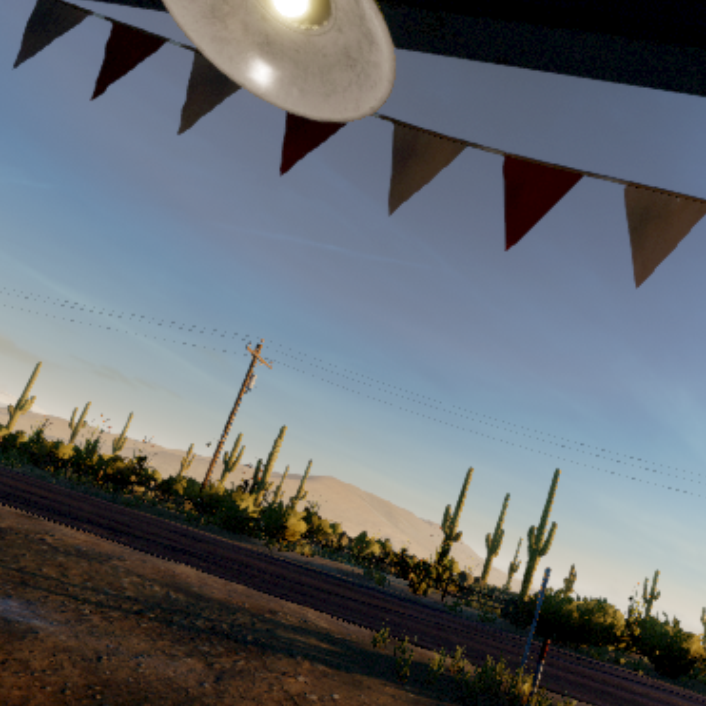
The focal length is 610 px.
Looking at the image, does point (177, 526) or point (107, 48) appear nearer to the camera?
point (107, 48)

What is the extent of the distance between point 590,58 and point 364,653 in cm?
764

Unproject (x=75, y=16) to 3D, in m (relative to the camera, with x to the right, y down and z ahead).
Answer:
(-1.28, -1.57, 3.38)

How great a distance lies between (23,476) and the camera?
876 inches

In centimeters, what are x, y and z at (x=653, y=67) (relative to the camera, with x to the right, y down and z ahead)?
(130, -121, 262)

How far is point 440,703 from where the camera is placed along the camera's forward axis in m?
6.44

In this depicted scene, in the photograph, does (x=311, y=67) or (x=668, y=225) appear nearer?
(x=311, y=67)

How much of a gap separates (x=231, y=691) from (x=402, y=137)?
15.3 feet

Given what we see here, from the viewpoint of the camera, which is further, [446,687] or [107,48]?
[446,687]

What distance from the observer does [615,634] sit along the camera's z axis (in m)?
17.9

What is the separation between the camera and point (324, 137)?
9.11 ft

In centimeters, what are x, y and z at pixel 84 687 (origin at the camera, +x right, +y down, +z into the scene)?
(-193, 247, 451)

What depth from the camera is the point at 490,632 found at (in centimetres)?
1470

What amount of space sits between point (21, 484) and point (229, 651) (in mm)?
14486

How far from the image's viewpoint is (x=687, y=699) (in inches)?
493

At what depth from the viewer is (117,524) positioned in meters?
14.9

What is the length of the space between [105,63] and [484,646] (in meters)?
11.8

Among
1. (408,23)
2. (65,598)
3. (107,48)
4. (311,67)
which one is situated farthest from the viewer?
(65,598)

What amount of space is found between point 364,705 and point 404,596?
47.1ft

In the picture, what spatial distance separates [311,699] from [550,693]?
205 inches

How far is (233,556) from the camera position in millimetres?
15111

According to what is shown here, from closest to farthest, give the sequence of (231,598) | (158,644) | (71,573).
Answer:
(158,644) → (71,573) → (231,598)

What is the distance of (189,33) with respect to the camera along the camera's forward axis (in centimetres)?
150
